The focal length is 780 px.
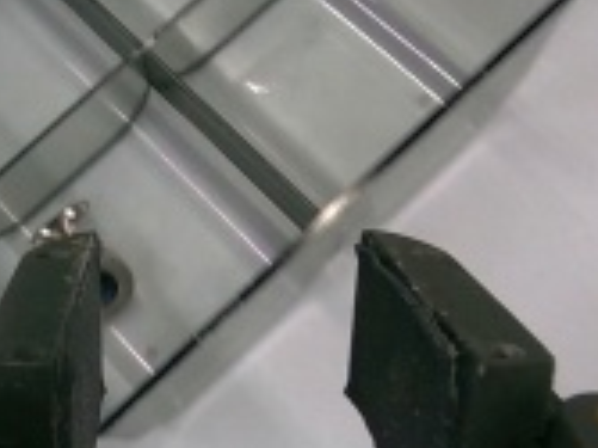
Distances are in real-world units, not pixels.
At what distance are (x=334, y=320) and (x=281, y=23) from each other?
77 mm

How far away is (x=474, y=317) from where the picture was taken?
0.245 ft

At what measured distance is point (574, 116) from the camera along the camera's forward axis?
19.7 cm

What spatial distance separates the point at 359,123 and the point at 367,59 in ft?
0.057

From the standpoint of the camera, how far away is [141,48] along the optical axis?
0.575ft

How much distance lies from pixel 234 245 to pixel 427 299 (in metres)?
0.108

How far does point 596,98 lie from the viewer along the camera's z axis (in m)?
0.198

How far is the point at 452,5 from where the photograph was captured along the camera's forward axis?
0.671ft

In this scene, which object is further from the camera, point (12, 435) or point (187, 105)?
point (187, 105)

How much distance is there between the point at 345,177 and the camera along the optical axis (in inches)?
7.45

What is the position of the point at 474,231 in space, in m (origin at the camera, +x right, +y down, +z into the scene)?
(0.039, 0.002, 0.186)

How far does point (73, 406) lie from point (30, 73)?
5.60 inches

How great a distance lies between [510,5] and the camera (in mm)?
206

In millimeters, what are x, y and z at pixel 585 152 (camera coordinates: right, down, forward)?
(65, -16, 193)

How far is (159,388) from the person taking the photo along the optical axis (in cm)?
17.2

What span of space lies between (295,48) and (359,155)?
3.3cm

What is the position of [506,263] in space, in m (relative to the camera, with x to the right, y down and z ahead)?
(0.046, 0.009, 0.184)

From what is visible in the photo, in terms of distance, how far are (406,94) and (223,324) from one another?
0.234 ft

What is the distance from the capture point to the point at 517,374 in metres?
0.067

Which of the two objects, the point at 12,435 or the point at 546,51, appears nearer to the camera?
the point at 12,435
